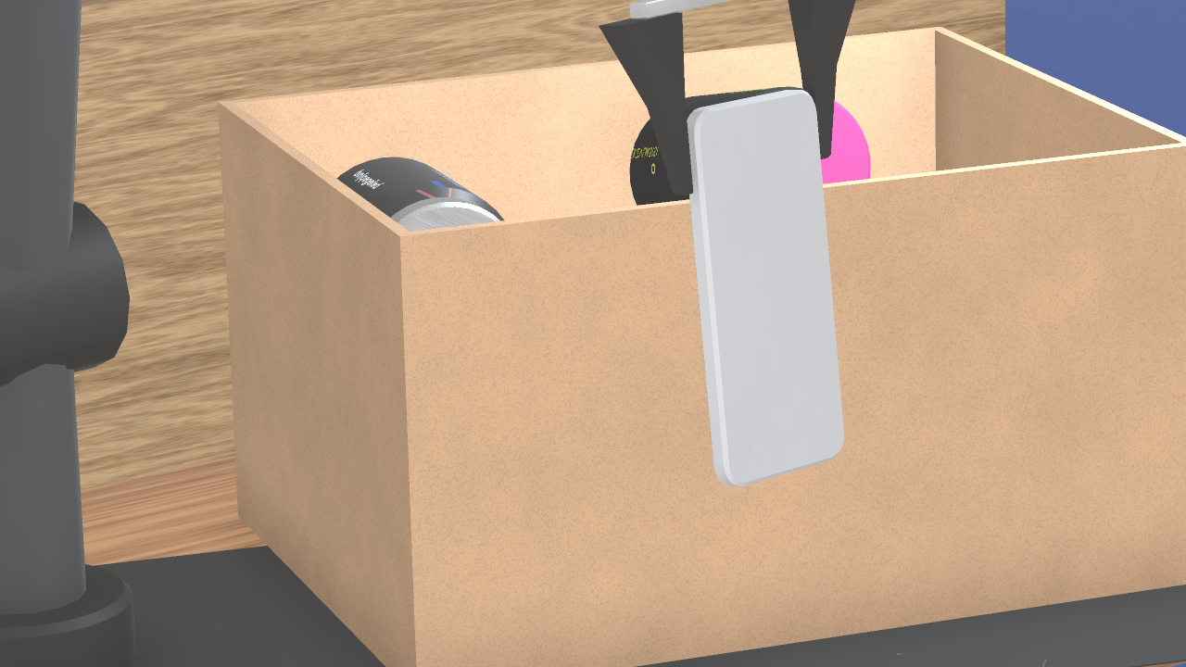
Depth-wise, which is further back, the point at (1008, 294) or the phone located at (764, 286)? the point at (1008, 294)
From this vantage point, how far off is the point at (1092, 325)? 2.2 m
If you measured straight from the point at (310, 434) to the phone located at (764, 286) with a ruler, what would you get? 0.6 m
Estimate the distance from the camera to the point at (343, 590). 2.2 m
